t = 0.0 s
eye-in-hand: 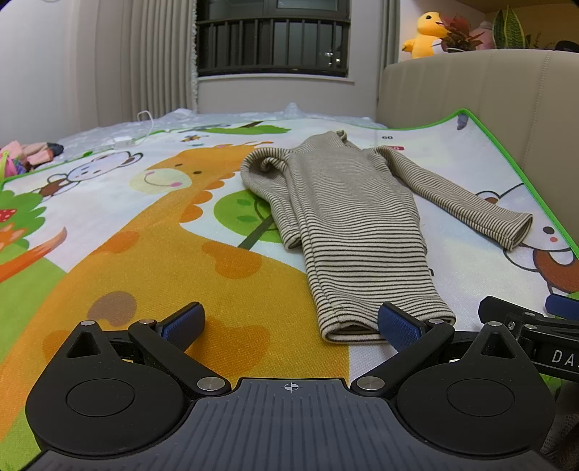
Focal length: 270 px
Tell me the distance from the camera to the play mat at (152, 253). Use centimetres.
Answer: 20.2 cm.
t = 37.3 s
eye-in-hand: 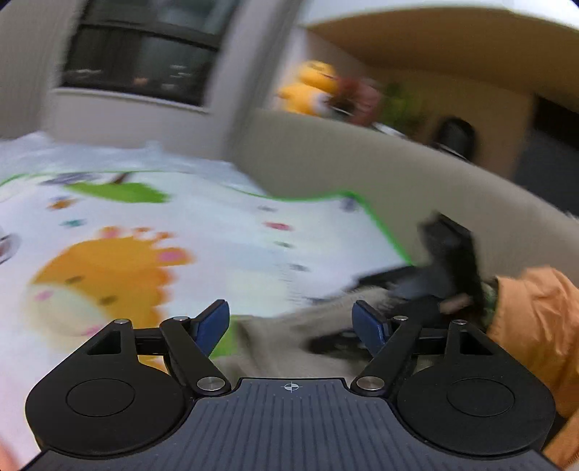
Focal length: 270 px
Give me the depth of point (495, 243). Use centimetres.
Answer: 40.6 cm.
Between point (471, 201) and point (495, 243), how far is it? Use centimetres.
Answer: 10.0 cm.
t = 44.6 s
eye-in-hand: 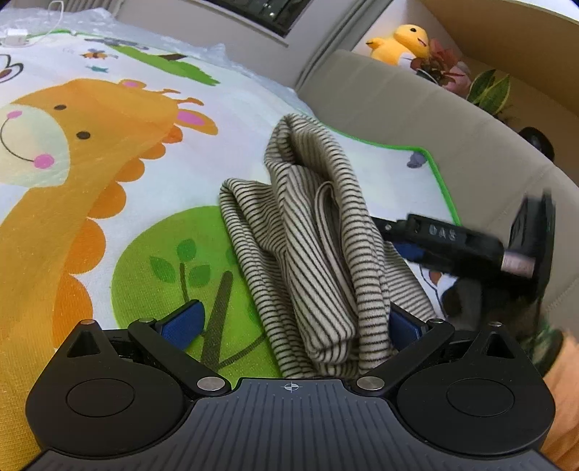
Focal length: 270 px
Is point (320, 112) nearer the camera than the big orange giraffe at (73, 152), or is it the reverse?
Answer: The big orange giraffe at (73, 152).
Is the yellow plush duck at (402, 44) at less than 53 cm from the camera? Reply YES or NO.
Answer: NO.
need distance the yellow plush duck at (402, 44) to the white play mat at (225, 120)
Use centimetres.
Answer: 106.4 cm.
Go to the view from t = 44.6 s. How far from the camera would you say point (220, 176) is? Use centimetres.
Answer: 24.3 cm.
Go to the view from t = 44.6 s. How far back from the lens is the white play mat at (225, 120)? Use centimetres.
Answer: 34.3 cm.
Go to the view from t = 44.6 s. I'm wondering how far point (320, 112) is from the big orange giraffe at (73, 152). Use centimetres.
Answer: 94.0 cm.
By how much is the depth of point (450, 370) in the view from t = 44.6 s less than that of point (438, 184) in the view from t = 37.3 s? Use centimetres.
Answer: 45.8 cm.
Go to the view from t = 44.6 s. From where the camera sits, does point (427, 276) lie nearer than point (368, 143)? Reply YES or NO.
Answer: YES.
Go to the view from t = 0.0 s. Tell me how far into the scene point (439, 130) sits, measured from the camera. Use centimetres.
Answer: 58.2 cm.
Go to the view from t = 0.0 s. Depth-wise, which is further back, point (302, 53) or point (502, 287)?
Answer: Point (302, 53).
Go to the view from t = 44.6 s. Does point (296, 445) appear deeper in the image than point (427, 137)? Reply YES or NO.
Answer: NO.
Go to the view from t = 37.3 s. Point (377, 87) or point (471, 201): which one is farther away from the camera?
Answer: Point (377, 87).
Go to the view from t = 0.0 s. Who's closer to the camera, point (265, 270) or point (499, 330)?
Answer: Point (499, 330).
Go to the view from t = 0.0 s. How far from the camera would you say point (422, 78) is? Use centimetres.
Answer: 72.9 cm.
